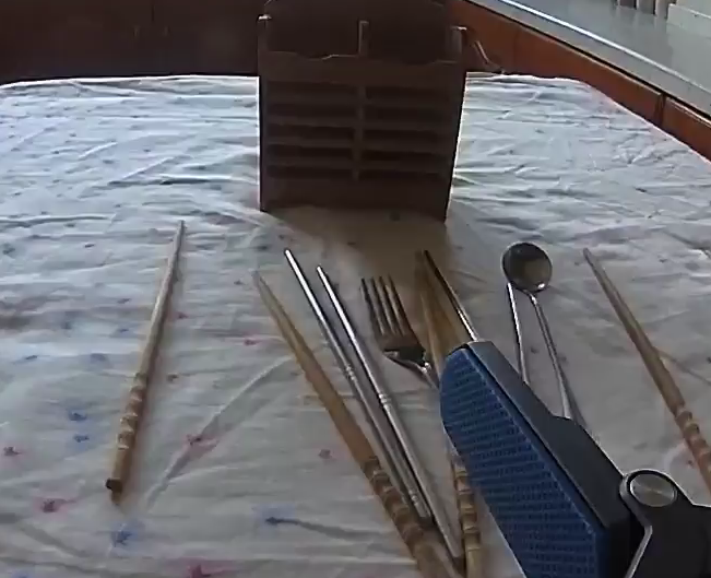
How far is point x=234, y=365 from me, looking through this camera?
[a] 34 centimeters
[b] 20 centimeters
[a]
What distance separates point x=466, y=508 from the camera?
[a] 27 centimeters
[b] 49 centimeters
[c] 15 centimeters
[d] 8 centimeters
[a]
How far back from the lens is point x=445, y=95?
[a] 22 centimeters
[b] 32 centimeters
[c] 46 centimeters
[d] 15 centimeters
[c]
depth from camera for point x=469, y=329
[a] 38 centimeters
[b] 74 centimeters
[a]
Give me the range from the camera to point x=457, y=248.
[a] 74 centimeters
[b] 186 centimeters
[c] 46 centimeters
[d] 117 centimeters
[c]
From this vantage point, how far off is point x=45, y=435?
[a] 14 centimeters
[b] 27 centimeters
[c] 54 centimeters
[b]
